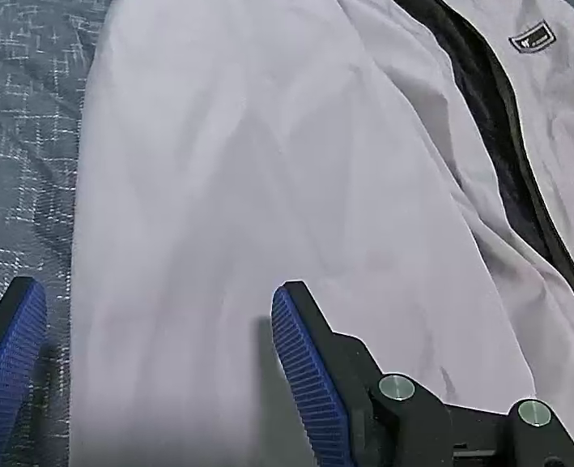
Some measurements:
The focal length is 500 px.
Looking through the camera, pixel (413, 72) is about 10.1 in away.
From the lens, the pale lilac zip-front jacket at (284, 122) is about 7.5 in away.
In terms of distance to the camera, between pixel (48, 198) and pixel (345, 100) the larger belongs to pixel (345, 100).
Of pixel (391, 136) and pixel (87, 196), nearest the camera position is pixel (87, 196).
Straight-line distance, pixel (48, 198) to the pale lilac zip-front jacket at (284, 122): 3.8 in.
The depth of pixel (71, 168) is 7.3 in.
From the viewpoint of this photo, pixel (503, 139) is 13.0 in away.
